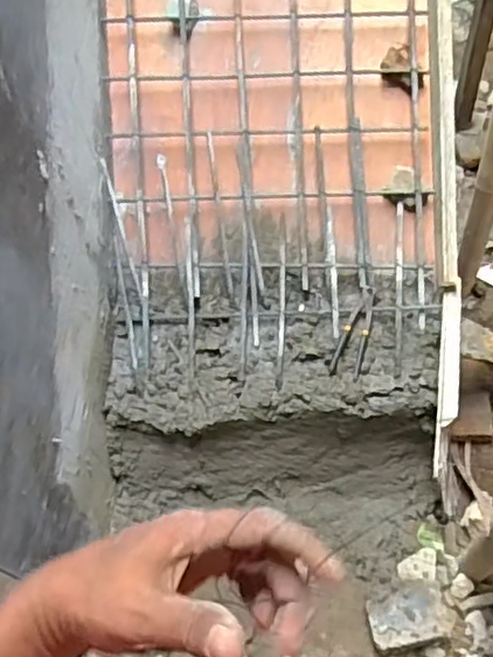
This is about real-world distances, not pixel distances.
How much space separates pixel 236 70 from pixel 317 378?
726 mm

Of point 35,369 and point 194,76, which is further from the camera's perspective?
point 194,76

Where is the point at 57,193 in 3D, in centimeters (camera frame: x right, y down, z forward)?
(-34.1, -24.5, 124.0)

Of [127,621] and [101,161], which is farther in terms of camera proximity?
[101,161]

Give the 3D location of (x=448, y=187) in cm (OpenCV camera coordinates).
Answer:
(43.5, -30.5, 147.9)

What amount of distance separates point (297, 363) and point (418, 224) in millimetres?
419

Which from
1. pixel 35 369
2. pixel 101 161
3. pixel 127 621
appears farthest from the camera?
pixel 101 161

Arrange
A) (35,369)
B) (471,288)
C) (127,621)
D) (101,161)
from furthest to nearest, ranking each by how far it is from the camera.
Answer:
1. (471,288)
2. (101,161)
3. (35,369)
4. (127,621)

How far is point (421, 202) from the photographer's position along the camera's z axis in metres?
1.54

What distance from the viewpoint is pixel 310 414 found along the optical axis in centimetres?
144.0

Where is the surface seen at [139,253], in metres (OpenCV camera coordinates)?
(-0.247, -0.173, 1.589)

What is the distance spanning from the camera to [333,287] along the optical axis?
5.065 ft

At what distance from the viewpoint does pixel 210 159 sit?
4.972ft

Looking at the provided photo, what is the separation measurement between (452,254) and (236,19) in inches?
28.58

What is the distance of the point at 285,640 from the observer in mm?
360

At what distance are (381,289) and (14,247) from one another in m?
0.82

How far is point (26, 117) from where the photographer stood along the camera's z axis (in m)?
1.11

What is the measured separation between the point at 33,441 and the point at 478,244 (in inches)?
43.85

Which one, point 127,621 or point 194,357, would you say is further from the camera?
point 194,357

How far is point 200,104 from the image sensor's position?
1582 mm

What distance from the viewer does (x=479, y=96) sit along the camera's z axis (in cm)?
192.7

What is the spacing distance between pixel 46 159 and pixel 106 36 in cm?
58.8

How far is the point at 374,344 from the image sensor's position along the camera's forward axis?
1.49m
